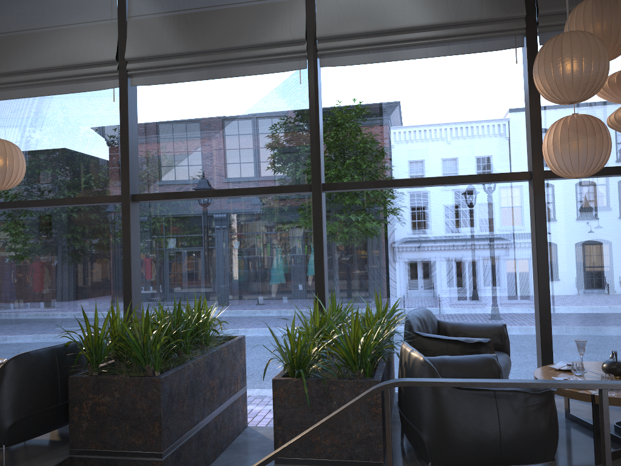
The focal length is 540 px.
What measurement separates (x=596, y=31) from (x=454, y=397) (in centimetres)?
274

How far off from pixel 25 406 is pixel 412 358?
2.56 m

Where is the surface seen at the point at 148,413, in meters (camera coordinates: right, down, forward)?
(-1.09, 1.22, 3.64)

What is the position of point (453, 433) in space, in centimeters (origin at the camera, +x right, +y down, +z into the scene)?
(77, 108, 291)

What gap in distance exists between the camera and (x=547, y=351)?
16.0ft

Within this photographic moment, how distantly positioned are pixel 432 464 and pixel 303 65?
3.92m

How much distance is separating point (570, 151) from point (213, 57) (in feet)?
11.6

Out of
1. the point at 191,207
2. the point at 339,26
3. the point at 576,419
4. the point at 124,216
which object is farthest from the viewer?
the point at 191,207

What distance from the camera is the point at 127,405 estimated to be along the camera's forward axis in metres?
3.67

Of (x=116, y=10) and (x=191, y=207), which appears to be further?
(x=191, y=207)

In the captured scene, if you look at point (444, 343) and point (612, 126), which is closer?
point (612, 126)

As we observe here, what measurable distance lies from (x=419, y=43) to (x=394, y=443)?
3.61m

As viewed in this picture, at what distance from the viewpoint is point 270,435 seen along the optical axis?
5.08 metres

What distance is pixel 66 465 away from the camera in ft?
12.2

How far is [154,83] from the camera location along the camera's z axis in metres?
5.73

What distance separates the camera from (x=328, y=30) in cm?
530

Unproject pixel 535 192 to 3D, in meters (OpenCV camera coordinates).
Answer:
(2.06, -0.37, 4.92)

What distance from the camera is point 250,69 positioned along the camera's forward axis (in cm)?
553

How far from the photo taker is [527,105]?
504 centimetres

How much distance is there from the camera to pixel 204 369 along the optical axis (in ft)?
14.3

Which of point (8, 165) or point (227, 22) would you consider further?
point (227, 22)

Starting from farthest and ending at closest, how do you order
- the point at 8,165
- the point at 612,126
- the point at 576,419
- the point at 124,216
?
the point at 124,216 → the point at 8,165 → the point at 576,419 → the point at 612,126

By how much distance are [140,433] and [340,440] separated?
1367 millimetres
